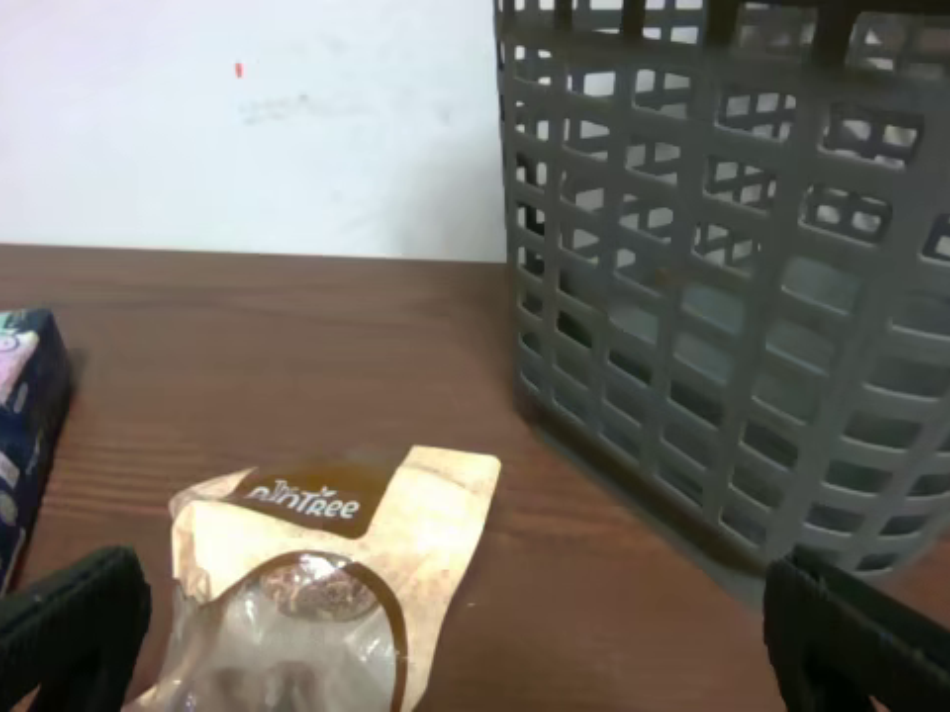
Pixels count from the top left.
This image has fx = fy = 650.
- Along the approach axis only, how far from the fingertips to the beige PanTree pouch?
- 12.8 cm.
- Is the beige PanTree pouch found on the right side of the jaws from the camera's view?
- No.
